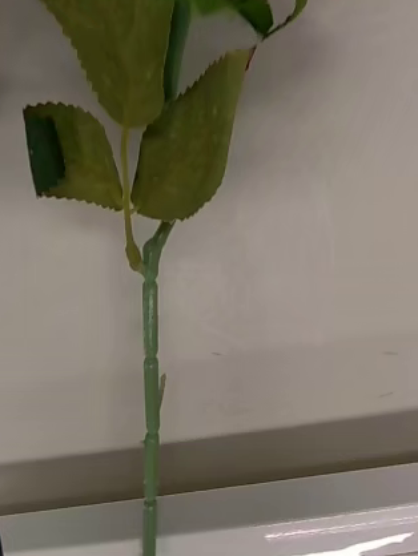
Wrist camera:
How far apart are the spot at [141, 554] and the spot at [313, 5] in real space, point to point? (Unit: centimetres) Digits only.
22.6
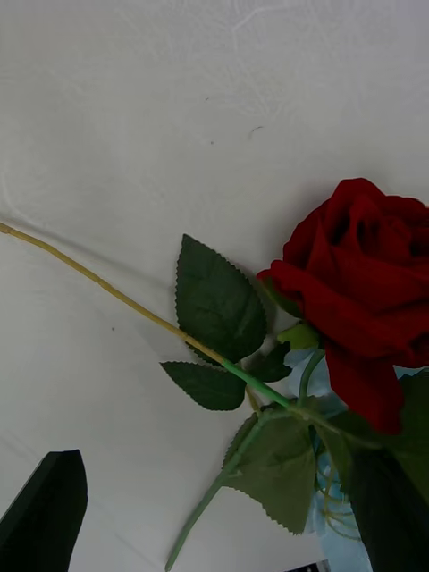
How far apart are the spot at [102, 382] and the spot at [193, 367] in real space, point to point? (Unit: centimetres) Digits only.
6.6
